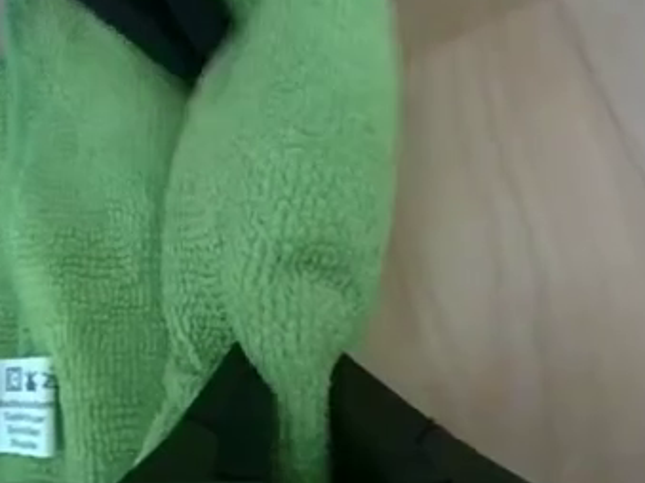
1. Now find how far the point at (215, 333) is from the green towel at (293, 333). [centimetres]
1.6 centimeters.
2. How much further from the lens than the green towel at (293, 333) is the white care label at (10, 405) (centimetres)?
3.0 centimeters.
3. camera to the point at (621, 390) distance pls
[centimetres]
11.0 centimeters.
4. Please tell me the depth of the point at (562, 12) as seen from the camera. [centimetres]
12.7 centimeters.
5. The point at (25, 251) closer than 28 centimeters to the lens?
Yes.
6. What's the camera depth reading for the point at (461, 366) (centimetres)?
11.8 centimeters.
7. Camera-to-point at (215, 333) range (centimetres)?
10.2 centimeters.
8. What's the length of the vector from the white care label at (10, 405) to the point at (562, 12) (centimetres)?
13.8 centimeters.
